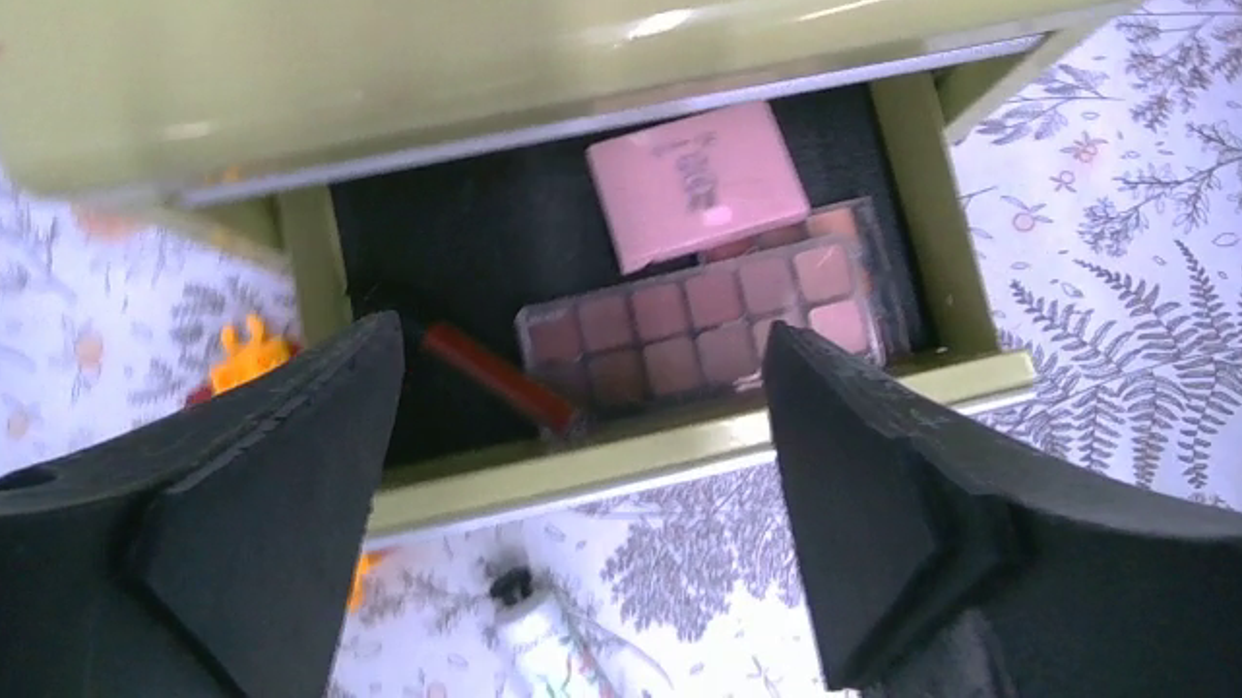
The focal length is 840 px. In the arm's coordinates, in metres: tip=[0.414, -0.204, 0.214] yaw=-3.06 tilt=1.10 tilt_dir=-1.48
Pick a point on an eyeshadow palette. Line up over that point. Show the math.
Eyeshadow palette: pixel (642, 344)
Where the gripper would land: (590, 391)
Error right in the image ~ 0.019 m
Error up in the image ~ 0.017 m
Image right, in the arm's axes = (cos(yaw), sin(yaw)) = (cos(-3.06), sin(-3.06)) = (-0.997, -0.082)
Image up, in the arm's axes = (-sin(yaw), cos(yaw)) = (0.082, -0.997)
Move = error right * image right + error up * image up = 0.019 * (-0.997, -0.082) + 0.017 * (0.082, -0.997) = (-0.018, -0.019) m
Goal = tip + move = (0.414, -0.204) + (-0.018, -0.019) = (0.396, -0.223) m
Distance to move = sqrt((-0.018)**2 + (-0.019)**2) = 0.026 m
Already lined up (within 0.02 m)? 0.026 >= 0.02, so no
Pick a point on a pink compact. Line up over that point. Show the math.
Pink compact: pixel (700, 189)
Where the gripper would land: (590, 391)
Error right in the image ~ 0.041 m
Error up in the image ~ 0.075 m
Image right, in the arm's axes = (cos(yaw), sin(yaw)) = (cos(-3.06), sin(-3.06)) = (-0.997, -0.082)
Image up, in the arm's axes = (-sin(yaw), cos(yaw)) = (0.082, -0.997)
Move = error right * image right + error up * image up = 0.041 * (-0.997, -0.082) + 0.075 * (0.082, -0.997) = (-0.035, -0.078) m
Goal = tip + move = (0.414, -0.204) + (-0.035, -0.078) = (0.379, -0.282) m
Distance to move = sqrt((-0.035)**2 + (-0.078)**2) = 0.085 m
Already lined up (within 0.02 m)? 0.085 >= 0.02, so no
